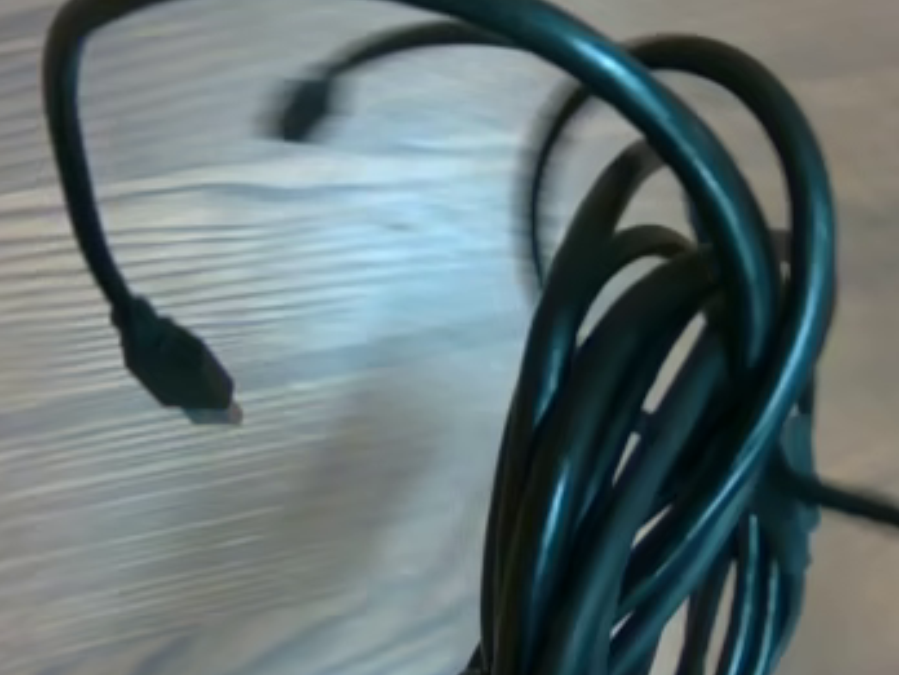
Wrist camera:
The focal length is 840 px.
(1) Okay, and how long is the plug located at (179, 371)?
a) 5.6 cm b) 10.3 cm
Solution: a
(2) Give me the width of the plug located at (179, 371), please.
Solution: 2.5 cm
